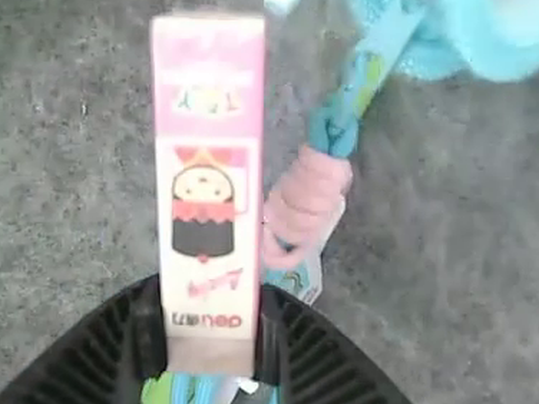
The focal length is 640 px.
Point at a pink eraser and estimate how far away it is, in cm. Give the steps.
Position in the image: (207, 56)
Edges: (156, 195), (261, 195)
Size in pixels = 261 − 156 = 105 px
Physical size ≈ 1.7 cm
Depth = focal length × physical size / size in pixels = 640 × 1.7 / 105 = 10.4 cm
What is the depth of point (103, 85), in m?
0.192
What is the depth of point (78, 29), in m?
0.188
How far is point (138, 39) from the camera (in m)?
0.191
